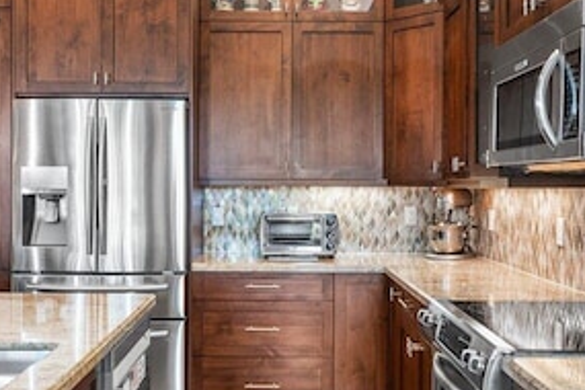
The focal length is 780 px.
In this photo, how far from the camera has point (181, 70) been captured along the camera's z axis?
3958mm

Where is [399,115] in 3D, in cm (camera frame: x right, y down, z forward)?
(58, -43, 427)

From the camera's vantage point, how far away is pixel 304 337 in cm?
407

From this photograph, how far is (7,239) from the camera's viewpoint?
3.96 metres

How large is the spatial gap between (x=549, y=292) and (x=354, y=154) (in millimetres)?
1613

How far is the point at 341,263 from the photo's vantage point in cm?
417

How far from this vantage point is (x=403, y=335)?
3.59 m

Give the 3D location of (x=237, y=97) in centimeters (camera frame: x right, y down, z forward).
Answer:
(-31, -54, 432)

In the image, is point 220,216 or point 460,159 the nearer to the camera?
point 460,159

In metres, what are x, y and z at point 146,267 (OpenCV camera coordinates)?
(-0.73, 0.37, 3.92)

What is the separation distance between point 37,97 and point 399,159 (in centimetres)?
193

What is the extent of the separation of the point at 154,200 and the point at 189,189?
0.18 metres

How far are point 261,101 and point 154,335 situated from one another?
4.56 feet

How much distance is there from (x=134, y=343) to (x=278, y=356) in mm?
1682

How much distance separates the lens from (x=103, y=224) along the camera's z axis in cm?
391

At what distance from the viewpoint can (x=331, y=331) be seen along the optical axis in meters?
4.06

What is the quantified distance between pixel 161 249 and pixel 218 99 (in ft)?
3.05

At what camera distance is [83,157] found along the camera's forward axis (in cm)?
391

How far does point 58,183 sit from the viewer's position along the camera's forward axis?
390cm

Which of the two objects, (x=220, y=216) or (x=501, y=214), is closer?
(x=501, y=214)

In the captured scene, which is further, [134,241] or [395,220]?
[395,220]
